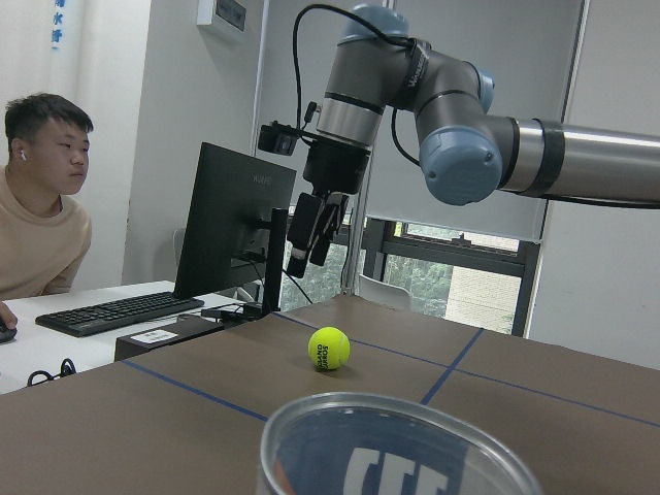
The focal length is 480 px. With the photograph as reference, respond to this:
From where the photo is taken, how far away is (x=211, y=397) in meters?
0.614

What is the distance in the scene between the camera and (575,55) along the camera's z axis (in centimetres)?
220.6

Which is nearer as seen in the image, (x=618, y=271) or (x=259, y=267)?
(x=259, y=267)

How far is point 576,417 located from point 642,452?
0.334ft

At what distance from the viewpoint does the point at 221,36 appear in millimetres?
2494

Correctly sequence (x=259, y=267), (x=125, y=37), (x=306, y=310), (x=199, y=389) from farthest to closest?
1. (x=125, y=37)
2. (x=259, y=267)
3. (x=306, y=310)
4. (x=199, y=389)

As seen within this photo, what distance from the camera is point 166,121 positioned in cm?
226.6

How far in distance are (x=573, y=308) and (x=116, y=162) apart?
222.5 cm

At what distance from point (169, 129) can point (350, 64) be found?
1957 mm

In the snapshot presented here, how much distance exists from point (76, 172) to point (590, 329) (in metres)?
2.200

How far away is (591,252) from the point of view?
222.6 centimetres

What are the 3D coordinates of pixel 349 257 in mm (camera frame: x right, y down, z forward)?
(54, 22, 1367)

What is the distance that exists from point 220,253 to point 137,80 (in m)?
1.411

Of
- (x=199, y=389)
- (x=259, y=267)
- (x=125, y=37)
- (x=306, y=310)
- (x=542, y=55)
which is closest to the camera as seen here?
(x=199, y=389)

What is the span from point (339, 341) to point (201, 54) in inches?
82.34

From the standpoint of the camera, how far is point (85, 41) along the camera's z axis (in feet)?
7.116

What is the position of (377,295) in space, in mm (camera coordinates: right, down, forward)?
(212, 203, 2121)

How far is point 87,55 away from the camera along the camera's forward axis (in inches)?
85.59

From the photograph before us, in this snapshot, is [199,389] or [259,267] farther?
[259,267]

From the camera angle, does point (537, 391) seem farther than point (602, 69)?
No

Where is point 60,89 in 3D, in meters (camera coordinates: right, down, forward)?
(-1.207, -0.718, 2.136)

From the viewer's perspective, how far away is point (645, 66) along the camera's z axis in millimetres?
2101

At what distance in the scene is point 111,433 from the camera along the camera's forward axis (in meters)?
0.495
